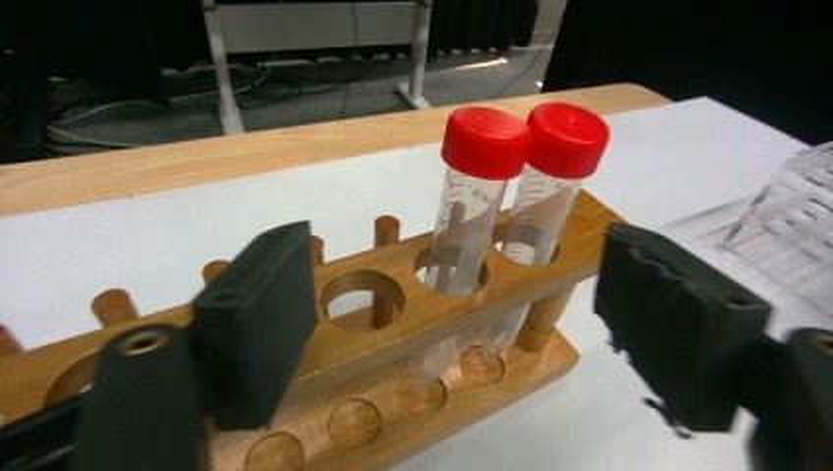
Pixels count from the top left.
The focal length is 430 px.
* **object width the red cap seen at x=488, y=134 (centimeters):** 2.0
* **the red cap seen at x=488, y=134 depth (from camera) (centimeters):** 9.9
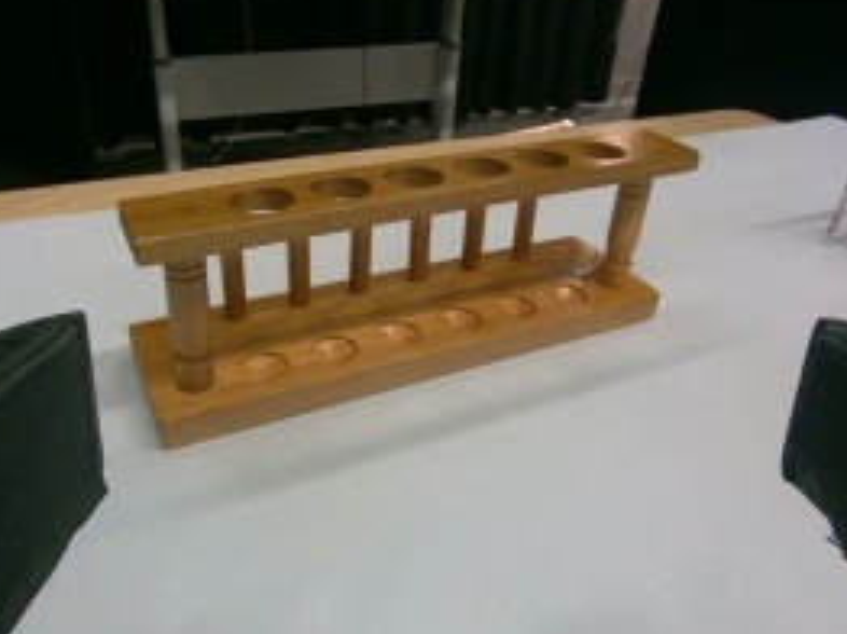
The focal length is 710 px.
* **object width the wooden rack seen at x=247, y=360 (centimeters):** 8.8
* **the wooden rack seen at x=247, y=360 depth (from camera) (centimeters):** 28.4
